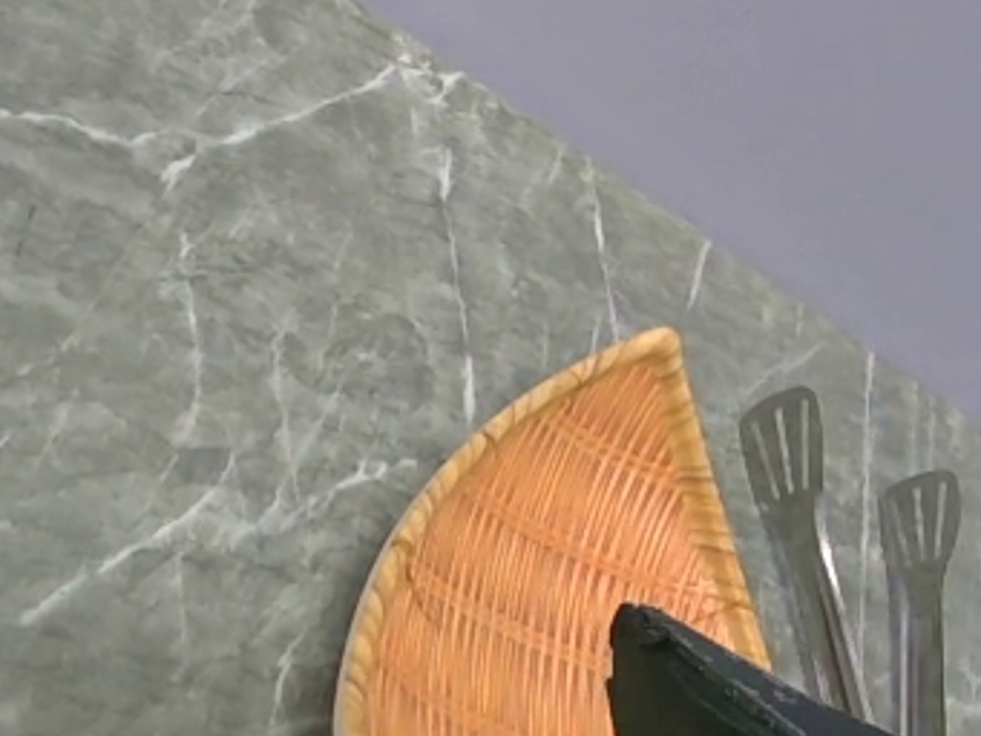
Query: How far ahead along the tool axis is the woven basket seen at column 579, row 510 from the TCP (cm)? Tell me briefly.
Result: About 18.4 cm along the axis.
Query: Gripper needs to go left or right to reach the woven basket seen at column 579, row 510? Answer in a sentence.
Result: I'd say right.
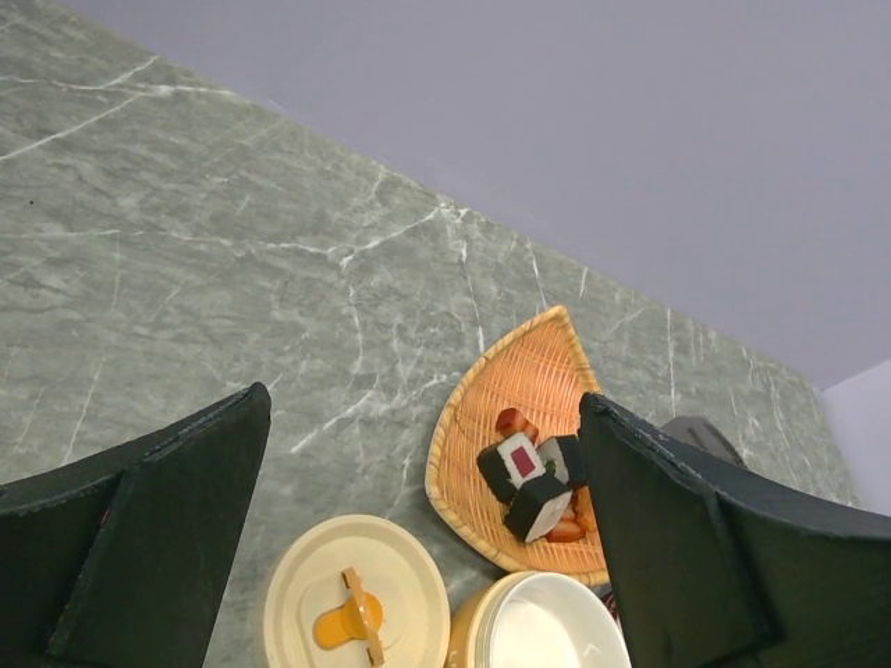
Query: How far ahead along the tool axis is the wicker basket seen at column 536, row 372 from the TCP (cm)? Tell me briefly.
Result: About 20.1 cm along the axis.
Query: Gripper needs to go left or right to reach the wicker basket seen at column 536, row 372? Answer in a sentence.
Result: I'd say right.
